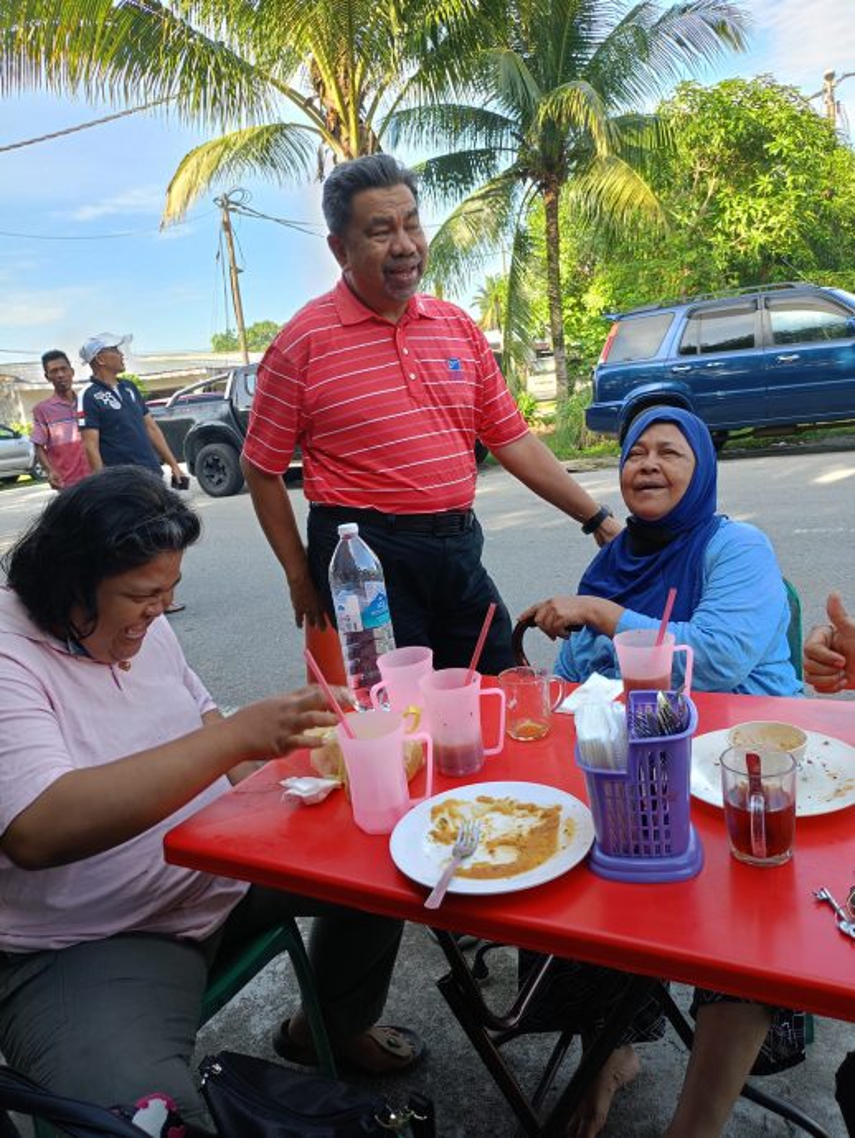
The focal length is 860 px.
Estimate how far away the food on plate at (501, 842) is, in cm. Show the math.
Endpoints: (428, 837), (573, 837)
True size ≈ 22.4 cm
Size in the image = 573 - 428 = 145 px
Depth = focal length * true size / size in the image = 860 * 22.4 / 145 = 132.9 cm
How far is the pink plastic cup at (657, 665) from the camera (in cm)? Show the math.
Endpoints: (617, 661), (693, 661)
True size ≈ 13.4 cm
Size in the image = 693 - 617 = 76 px
Depth = focal length * true size / size in the image = 860 * 13.4 / 76 = 151.6 cm
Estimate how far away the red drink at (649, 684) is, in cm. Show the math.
Endpoints: (623, 685), (670, 682)
True size ≈ 8.5 cm
Size in the image = sqrt((670 - 623)^2 + (685 - 682)^2) = 47 px
Depth = focal length * true size / size in the image = 860 * 8.5 / 47 = 155.5 cm
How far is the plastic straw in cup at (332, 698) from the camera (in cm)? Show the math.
Endpoints: (304, 652), (353, 737)
True size ≈ 15.6 cm
Size in the image = sqrt((353 - 304)^2 + (737 - 652)^2) = 98 px
Depth = focal length * true size / size in the image = 860 * 15.6 / 98 = 136.9 cm
